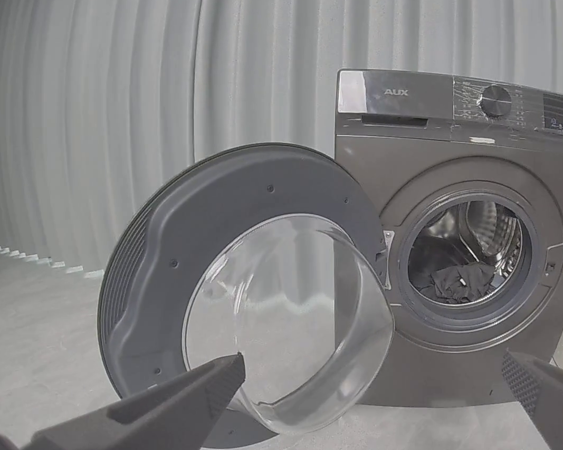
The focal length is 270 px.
Comparing the spot at pixel 179,14 with the spot at pixel 525,224, the nearer to the camera is the spot at pixel 525,224.
The estimated depth of the spot at pixel 426,318 from the camera is 0.53 m.
The spot at pixel 368,244 appears at a camera distance of 0.44 m.
For the spot at pixel 537,257 versus the spot at pixel 216,306, the deeper object is the spot at pixel 537,257.
The range from the camera to the spot at pixel 487,415 is 0.52 m.
